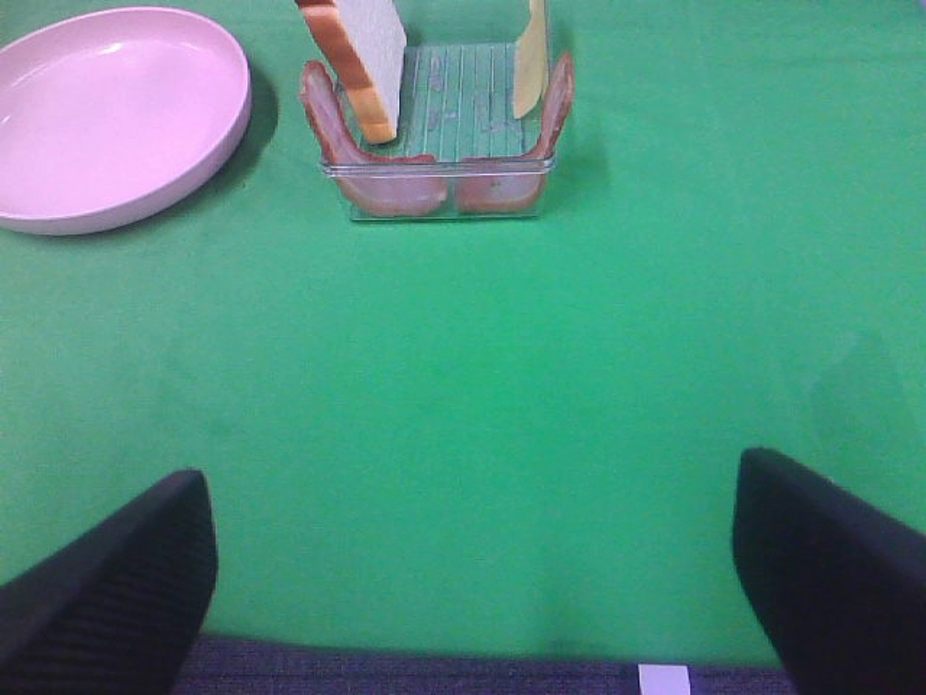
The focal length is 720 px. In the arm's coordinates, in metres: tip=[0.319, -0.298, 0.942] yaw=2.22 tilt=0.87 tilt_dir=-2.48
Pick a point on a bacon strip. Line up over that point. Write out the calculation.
Bacon strip: pixel (397, 196)
Where the gripper would land: (459, 638)
Offset right in the picture ~ -0.035 m
Offset up in the picture ~ 0.235 m
Picture right, in the arm's axes = (cos(yaw), sin(yaw)) = (cos(2.22), sin(2.22)) = (-0.605, 0.797)
Picture up, in the arm's axes = (-sin(yaw), cos(yaw)) = (-0.797, -0.605)
Move = offset right * picture right + offset up * picture up = -0.035 * (-0.605, 0.797) + 0.235 * (-0.797, -0.605) = (-0.166, -0.170) m
Target = tip + move = (0.319, -0.298) + (-0.166, -0.170) = (0.153, -0.468) m
Length of the move = sqrt((-0.166)**2 + (-0.170)**2) = 0.238 m
Lined up before moving (within 0.02 m)? 0.238 >= 0.02, so no
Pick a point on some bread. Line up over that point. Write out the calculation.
Bread: pixel (358, 35)
Where the gripper would land: (459, 638)
Offset right in the picture ~ -0.059 m
Offset up in the picture ~ 0.323 m
Picture right, in the arm's axes = (cos(yaw), sin(yaw)) = (cos(2.22), sin(2.22)) = (-0.605, 0.797)
Picture up, in the arm's axes = (-sin(yaw), cos(yaw)) = (-0.797, -0.605)
Move = offset right * picture right + offset up * picture up = -0.059 * (-0.605, 0.797) + 0.323 * (-0.797, -0.605) = (-0.222, -0.242) m
Target = tip + move = (0.319, -0.298) + (-0.222, -0.242) = (0.097, -0.540) m
Length of the move = sqrt((-0.222)**2 + (-0.242)**2) = 0.328 m
Lined up before moving (within 0.02 m)? 0.328 >= 0.02, so no
